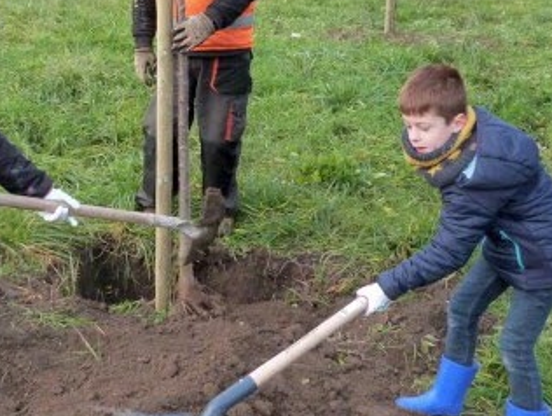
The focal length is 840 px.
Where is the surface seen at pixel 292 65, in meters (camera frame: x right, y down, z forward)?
(0.15, -1.29, 7.53)

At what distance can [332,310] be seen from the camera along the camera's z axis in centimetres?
377

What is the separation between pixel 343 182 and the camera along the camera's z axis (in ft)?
16.3

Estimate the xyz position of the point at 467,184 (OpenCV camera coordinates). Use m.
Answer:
(0.53, -0.07, 2.41)

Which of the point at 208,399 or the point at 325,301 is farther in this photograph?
the point at 325,301

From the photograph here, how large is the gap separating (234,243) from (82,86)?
109 inches

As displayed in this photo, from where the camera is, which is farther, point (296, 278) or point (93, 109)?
point (93, 109)

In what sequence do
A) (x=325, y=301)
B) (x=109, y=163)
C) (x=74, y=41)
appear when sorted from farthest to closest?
(x=74, y=41), (x=109, y=163), (x=325, y=301)

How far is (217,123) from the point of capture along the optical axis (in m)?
3.98

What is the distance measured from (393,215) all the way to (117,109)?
2392mm

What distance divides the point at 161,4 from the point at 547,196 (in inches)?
58.9

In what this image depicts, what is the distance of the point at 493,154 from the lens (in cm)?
239

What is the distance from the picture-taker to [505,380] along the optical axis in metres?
3.20

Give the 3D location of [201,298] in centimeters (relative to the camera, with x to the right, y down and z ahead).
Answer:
(-33, 39, 372)

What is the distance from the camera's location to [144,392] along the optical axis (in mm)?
2852

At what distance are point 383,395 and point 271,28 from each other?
7.31m

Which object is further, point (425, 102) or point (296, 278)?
point (296, 278)

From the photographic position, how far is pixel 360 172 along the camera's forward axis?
505 centimetres

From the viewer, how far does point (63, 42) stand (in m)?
8.01

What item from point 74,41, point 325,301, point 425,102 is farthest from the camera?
point 74,41

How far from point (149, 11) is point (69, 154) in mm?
1481

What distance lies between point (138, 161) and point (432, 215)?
5.70ft

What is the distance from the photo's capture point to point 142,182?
4.47 metres
